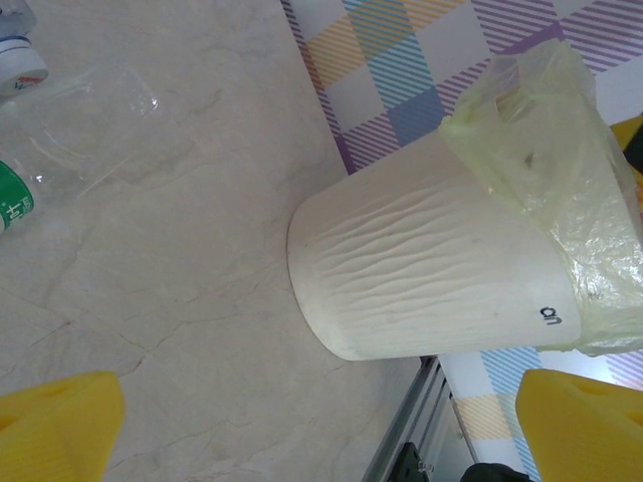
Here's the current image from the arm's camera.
Point (x=292, y=415) lies at roughly 373 millimeters from the camera.
From the viewpoint of this photo, point (x=155, y=102) is 351 millimeters away.
Point (x=629, y=273) appears at a camera distance of 269 millimeters.
Compared with point (x=149, y=393), point (x=438, y=357) is farther from the lens by 450 millimeters.
Looking through the camera, point (x=231, y=400) is about 322 millimeters away.
The z-distance from the camera to point (x=603, y=350) is 345 millimeters.
